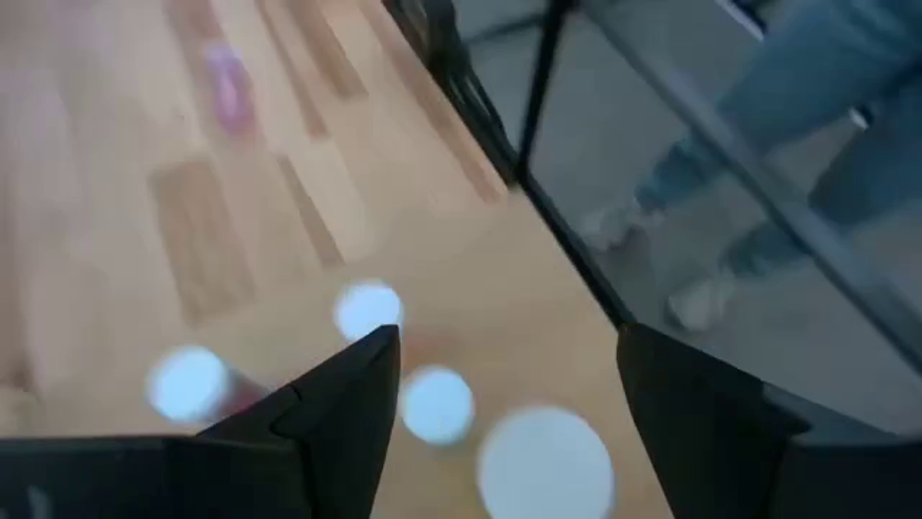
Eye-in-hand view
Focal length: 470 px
What's the depth to the round white cap at column 190, row 376?
a. 12.0 centimeters
b. 8.4 centimeters
c. 5.9 centimeters
d. 17.3 centimeters
d
Compared with the jaws, is the round white cap at column 190, row 376 on the left or the right?
a. left
b. right
a
